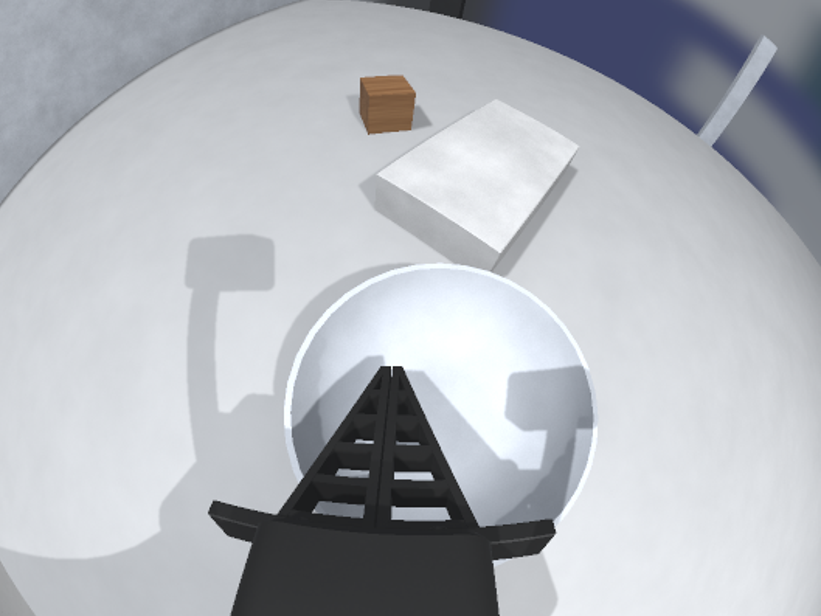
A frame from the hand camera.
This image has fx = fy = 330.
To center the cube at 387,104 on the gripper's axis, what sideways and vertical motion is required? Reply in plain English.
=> 15 mm to the left and 142 mm up in the tool frame.
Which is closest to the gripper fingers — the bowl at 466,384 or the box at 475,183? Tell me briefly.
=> The bowl is the closer one.
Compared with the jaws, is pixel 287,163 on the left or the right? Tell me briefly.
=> Pixel 287,163? left.
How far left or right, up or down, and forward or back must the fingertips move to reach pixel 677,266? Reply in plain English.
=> 271 mm to the right, 21 mm up and 123 mm forward, relative to the hand.
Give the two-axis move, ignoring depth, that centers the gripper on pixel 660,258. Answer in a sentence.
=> Move 246 mm to the right and 26 mm up to align with pixel 660,258.
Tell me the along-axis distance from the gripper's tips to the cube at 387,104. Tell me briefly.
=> Around 178 mm to go.
